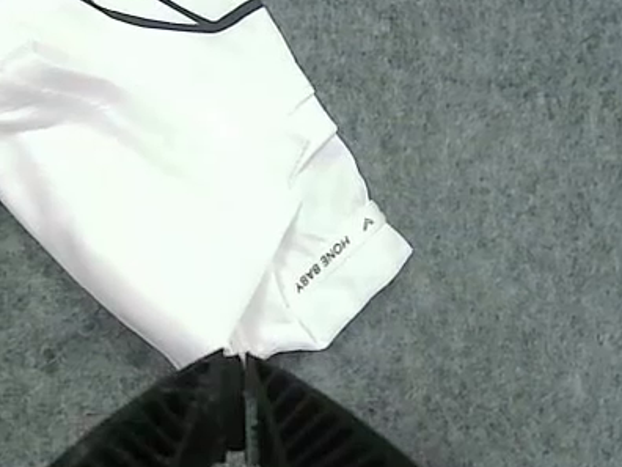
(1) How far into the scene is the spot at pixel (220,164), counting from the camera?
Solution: The camera is 11.0 in from the spot at pixel (220,164).
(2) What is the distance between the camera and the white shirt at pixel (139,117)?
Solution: Maybe 10.6 in.
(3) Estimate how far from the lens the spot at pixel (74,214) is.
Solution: Maybe 10.1 in.
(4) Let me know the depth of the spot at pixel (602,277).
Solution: 14.1 in or so.
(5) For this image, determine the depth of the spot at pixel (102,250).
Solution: It's about 10.1 in away.
